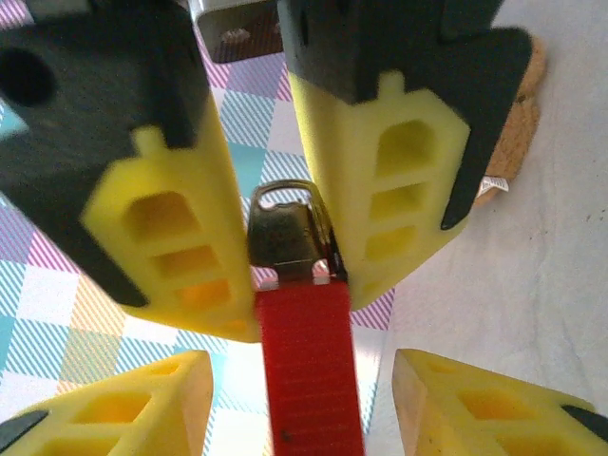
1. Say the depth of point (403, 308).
56.1 cm
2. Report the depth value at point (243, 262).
7.0 cm
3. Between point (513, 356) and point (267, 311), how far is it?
29.0 cm
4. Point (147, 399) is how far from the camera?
6.9 cm
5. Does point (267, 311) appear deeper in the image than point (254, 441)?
no
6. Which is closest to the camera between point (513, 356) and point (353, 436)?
point (353, 436)
